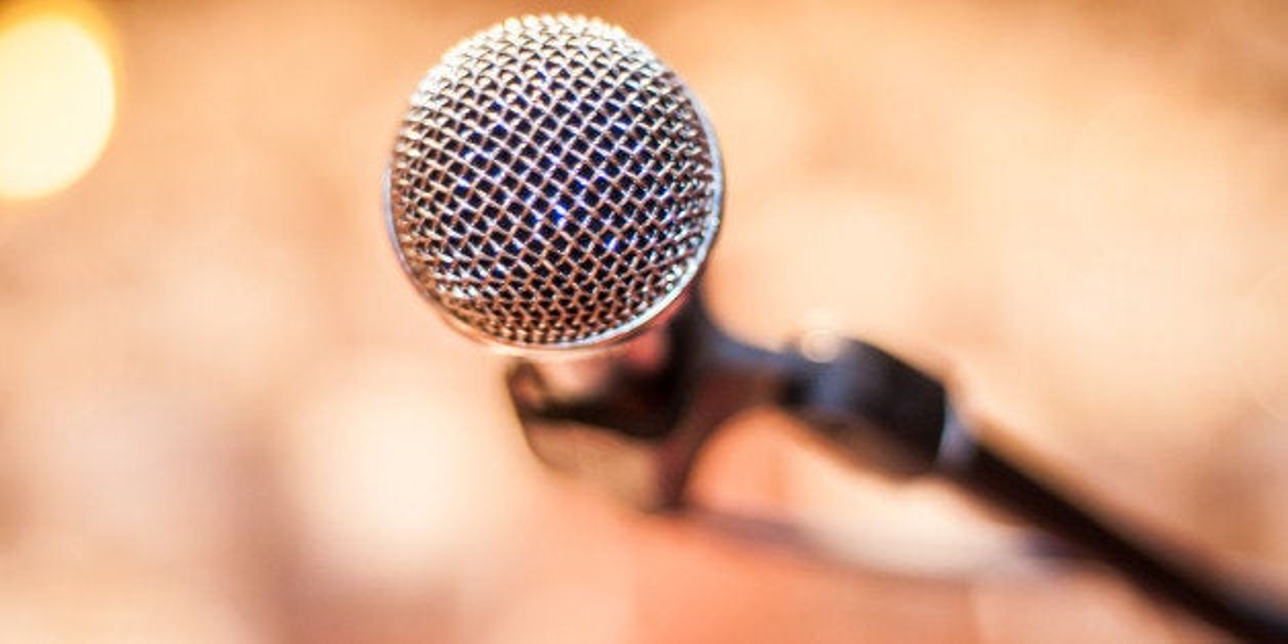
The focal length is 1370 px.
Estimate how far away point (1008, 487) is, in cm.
25.3
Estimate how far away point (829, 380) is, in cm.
24.0
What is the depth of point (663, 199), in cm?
21.3
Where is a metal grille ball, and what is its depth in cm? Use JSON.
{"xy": [554, 185], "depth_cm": 20.7}
